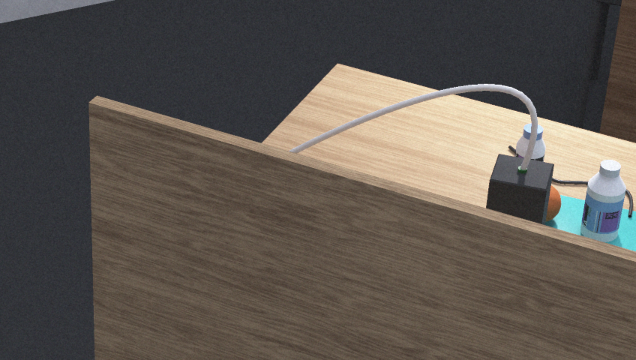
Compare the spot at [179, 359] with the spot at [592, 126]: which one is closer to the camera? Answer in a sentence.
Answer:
For the spot at [179, 359] versus the spot at [592, 126], closer to the camera is the spot at [179, 359].
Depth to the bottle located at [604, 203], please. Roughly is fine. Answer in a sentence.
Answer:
The distance from the camera to the bottle located at [604, 203] is 2.5 metres.
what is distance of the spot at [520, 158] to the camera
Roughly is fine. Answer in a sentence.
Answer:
Relative to the camera, the spot at [520, 158] sits at a depth of 2.5 metres.
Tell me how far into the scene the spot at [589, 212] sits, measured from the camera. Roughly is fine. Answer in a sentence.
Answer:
The spot at [589, 212] is at a depth of 2.5 metres.
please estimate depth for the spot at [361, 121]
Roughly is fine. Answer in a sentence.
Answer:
The spot at [361, 121] sits 2.5 metres from the camera.
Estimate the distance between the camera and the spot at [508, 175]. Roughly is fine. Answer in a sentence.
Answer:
The spot at [508, 175] lies at roughly 2.4 metres from the camera.
